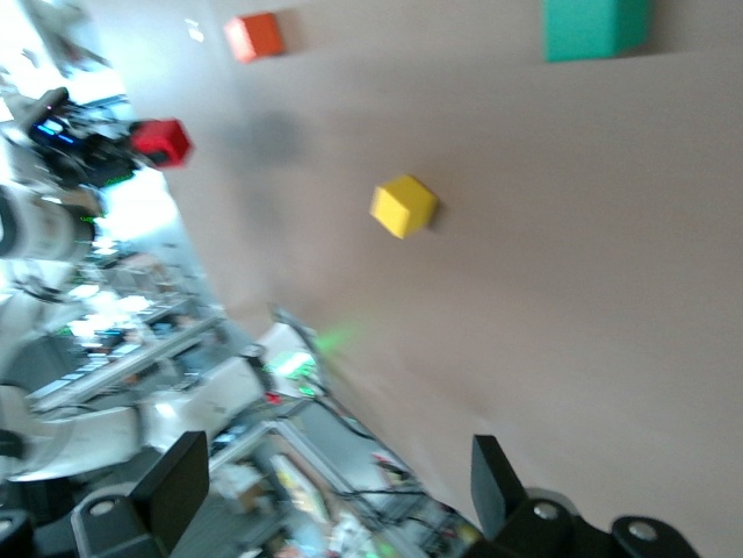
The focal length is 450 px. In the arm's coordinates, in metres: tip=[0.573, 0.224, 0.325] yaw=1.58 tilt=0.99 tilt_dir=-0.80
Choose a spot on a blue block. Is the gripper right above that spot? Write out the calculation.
Blue block: at (584, 29)
Spot straight below the gripper: (684, 160)
Offset right in the image ≈ -0.080 m
Offset up in the image ≈ 0.082 m
Image right, in the arm's axes = (cos(yaw), sin(yaw)) = (cos(1.58), sin(1.58)) = (-0.009, 1.000)
Image up, in the arm's axes = (-sin(yaw), cos(yaw)) = (-1.000, -0.009)
Move = offset right × image right + offset up × image up = -0.080 × (-0.009, 1.000) + 0.082 × (-1.000, -0.009) = (-0.081, -0.081) m
New position = tip + move = (0.573, 0.224) + (-0.081, -0.081) = (0.492, 0.143) m
Distance to move = √((-0.081)² + (-0.081)²) = 0.115 m
Lined up (within 0.02 m)? 0.115 ≥ 0.02, so no
